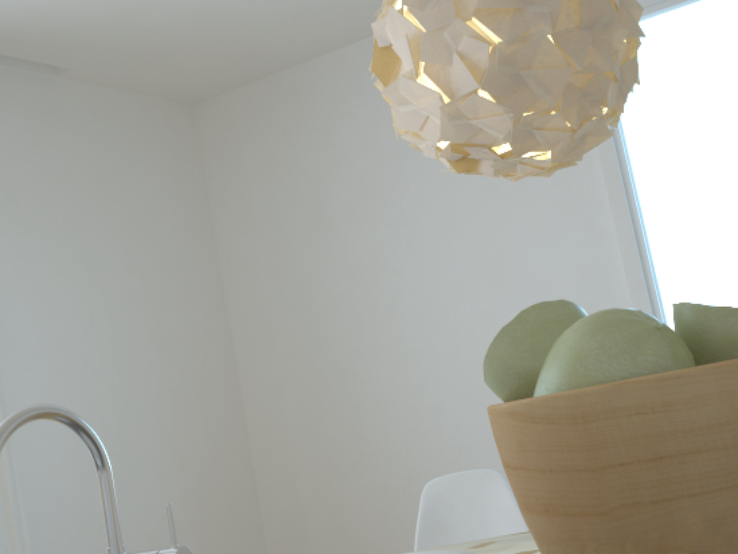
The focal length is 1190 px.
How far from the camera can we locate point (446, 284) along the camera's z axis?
4814 millimetres

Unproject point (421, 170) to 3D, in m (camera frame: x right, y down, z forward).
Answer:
(0.22, -0.44, 4.88)

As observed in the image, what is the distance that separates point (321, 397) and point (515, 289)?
1021mm

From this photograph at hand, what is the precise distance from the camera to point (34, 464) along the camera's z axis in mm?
4291

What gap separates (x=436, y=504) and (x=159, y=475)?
1426 millimetres

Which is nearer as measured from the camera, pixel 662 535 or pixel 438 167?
pixel 662 535

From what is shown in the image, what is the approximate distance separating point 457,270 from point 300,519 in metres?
1.31

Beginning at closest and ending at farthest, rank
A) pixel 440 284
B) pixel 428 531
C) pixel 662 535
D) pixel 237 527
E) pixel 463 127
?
1. pixel 662 535
2. pixel 463 127
3. pixel 428 531
4. pixel 440 284
5. pixel 237 527

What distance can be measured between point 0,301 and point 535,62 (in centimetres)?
254

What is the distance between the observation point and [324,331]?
5.13 metres

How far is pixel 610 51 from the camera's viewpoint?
2.56 m

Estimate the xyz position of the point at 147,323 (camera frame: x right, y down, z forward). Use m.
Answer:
(-0.92, 0.19, 4.94)

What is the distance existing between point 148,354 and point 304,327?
2.26ft

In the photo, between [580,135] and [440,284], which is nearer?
[580,135]

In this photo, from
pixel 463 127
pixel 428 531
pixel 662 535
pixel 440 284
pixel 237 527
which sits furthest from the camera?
pixel 237 527

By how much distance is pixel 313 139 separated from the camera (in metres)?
5.17

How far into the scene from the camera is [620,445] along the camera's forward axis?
2.05 feet

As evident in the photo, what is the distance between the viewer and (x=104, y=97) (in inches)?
198

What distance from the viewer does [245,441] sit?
5310 millimetres

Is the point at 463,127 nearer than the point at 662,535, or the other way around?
the point at 662,535

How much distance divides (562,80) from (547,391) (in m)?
1.94

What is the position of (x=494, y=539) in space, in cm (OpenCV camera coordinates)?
(35, 73, 335)

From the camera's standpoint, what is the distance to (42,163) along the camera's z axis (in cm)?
464
